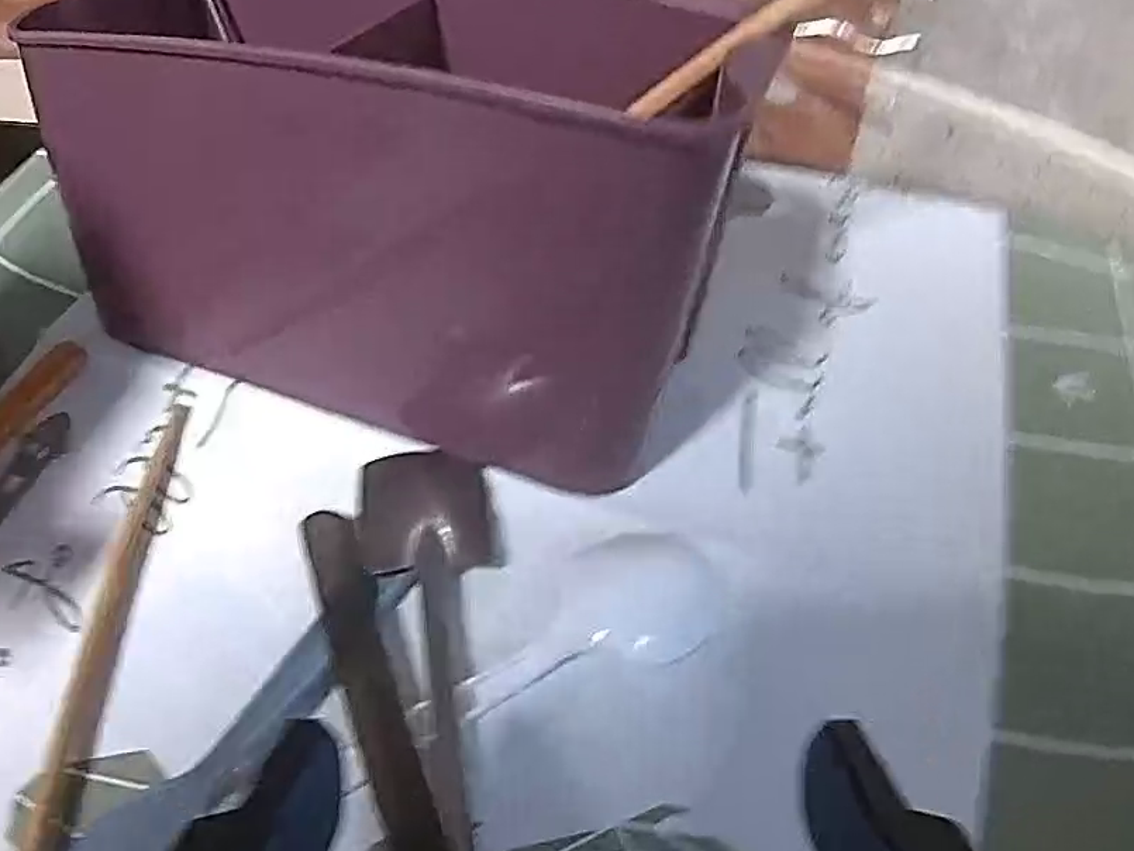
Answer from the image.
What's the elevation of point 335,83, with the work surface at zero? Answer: 4.0 inches
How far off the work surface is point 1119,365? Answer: 0.8 inches
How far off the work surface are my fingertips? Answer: 2.1 inches
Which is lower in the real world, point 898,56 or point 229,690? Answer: Point 229,690
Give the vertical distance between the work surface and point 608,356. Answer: 1.9 inches
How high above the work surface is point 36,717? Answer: 0.0 inches
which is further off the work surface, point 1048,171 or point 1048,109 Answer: Point 1048,109
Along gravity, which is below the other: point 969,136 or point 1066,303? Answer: Point 1066,303
